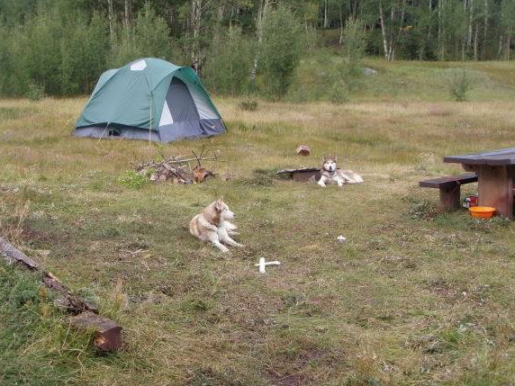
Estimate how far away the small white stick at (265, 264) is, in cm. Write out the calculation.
Edges: (259, 271), (279, 261)
Actual size ≈ 23.3 cm
Apparent size = √((279 - 259)² + (271 - 261)²) = 22 px
Focal length ≈ 590 px
Distance = focal length × actual size / apparent size = 590 × 23.3 / 22 = 624.9 cm
